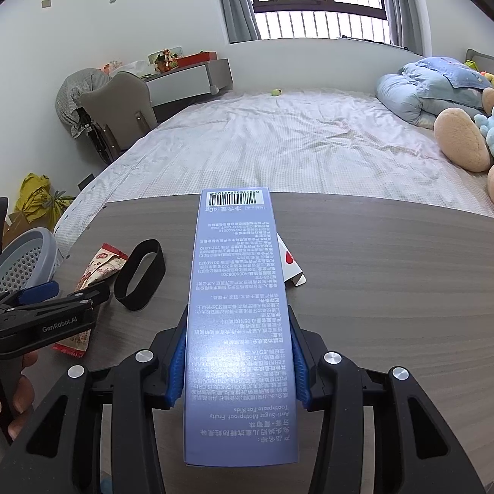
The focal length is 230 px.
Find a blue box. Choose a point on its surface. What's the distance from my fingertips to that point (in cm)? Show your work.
Where the fingertips would meet: at (239, 323), depth ≈ 12.9 cm
Blue box: at (239, 396), depth ≈ 7.7 cm
Ahead = object depth - fingertip depth = 7.7 - 12.9 = -5.2 cm
Right of the fingertips ≈ 0.0 cm
Down from the fingertips ≈ 1.5 cm
Total distance = sqrt(ahead^2 + right^2 + down^2) = sqrt((-5.2)^2 + 0.0^2 + 1.5^2) = 5.4 cm
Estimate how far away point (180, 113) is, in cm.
107.4
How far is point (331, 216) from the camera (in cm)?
22.4
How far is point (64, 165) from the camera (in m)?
1.185
